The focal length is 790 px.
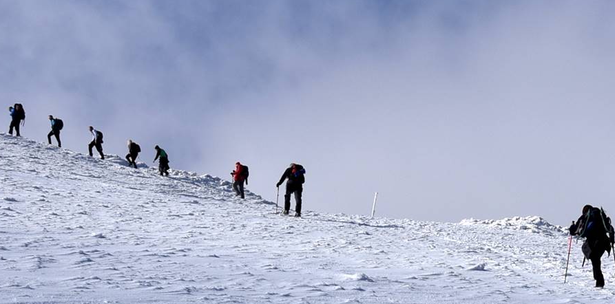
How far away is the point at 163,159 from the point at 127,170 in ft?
5.71

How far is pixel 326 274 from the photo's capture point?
13.8 metres

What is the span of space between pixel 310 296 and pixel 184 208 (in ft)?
48.2

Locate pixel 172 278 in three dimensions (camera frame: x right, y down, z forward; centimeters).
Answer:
(-202, 191, 1195)

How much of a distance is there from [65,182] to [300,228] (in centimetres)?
1017

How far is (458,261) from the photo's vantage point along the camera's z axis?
58.2 feet

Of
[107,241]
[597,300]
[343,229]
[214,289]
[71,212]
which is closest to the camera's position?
[214,289]

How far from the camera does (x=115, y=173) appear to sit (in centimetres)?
3451

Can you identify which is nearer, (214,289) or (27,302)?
(27,302)

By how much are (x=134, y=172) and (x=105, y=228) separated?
60.1ft

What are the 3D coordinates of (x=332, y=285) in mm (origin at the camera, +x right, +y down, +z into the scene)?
(394, 2120, 12532)

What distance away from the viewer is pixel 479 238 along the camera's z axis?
25601 millimetres

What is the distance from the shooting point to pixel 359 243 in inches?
794

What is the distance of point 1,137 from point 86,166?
7.57m

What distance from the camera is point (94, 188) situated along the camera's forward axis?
27.8 metres

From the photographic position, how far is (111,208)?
2268 cm

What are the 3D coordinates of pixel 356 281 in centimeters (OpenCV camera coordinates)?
(81, 215, 1312)

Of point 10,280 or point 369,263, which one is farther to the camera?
point 369,263

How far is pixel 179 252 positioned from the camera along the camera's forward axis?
15089mm

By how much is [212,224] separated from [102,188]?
26.4 feet

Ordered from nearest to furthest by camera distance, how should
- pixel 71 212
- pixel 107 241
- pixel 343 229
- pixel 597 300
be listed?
pixel 597 300
pixel 107 241
pixel 71 212
pixel 343 229

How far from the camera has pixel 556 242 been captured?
26.5 meters
